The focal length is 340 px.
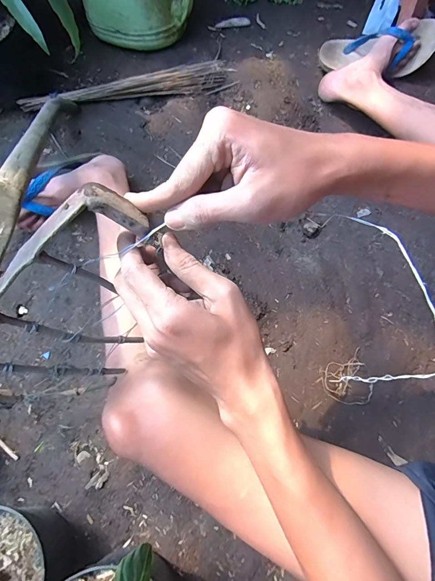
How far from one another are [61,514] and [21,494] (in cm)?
7.4

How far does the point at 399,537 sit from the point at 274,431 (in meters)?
0.195

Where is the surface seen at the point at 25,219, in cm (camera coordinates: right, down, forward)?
(-33.7, -12.5, 59.4)

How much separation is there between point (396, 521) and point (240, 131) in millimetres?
372

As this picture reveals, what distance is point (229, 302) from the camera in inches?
9.46

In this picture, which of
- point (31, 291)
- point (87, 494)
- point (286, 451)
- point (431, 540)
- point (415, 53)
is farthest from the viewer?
point (415, 53)

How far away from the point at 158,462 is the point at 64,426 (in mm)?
286

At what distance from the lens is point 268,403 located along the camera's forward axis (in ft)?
0.796

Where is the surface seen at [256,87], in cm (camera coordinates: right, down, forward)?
(9.0, -46.9, 78.2)

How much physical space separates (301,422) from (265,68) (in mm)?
787

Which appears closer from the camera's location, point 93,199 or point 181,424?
point 93,199

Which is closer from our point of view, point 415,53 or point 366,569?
point 366,569

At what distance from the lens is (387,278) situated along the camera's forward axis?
24.33 inches

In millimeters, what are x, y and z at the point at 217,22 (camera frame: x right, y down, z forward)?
(-1, -711, 894)

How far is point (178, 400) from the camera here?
1.099 ft

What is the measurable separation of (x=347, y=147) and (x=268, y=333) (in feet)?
1.342

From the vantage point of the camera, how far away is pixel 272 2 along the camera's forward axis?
0.922m

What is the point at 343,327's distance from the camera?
0.583 metres

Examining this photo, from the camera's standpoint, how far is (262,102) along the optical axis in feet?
2.526

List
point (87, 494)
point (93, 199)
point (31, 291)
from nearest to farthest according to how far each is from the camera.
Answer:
point (93, 199) → point (87, 494) → point (31, 291)

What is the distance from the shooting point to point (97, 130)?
75.8 centimetres

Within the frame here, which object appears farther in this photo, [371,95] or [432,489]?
[371,95]

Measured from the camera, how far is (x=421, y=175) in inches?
9.17
